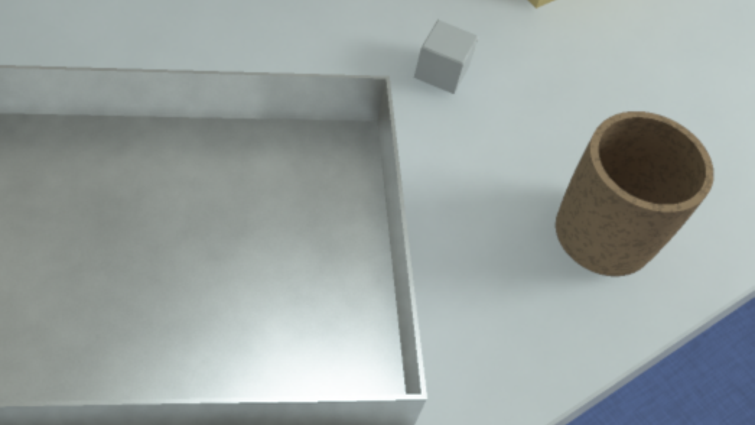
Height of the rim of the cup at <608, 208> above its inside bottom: 61 mm
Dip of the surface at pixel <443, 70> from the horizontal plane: 90°
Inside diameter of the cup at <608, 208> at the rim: 56 mm
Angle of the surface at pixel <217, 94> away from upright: 0°
